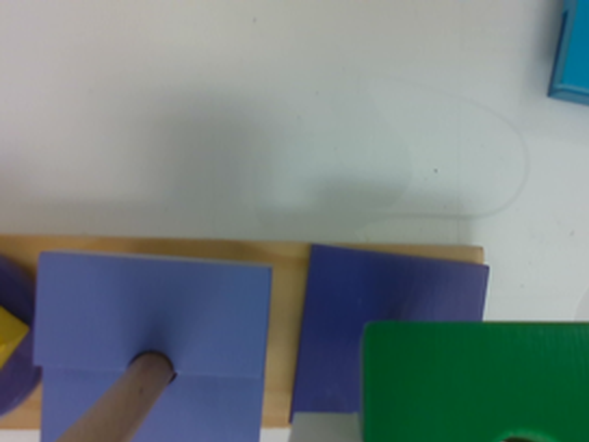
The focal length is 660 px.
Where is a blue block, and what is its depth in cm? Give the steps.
Position in the image: (107, 308)
Endpoints: (35, 356), (262, 370)
Size in the image = sqrt((262 - 35)**2 + (370 - 356)**2) = 227 px
True size ~ 7.5 cm
Distance = focal length * true size / size in the image = 660 * 7.5 / 227 = 21.8 cm
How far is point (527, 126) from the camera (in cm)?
32.7
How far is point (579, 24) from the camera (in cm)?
30.3
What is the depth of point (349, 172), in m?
0.32
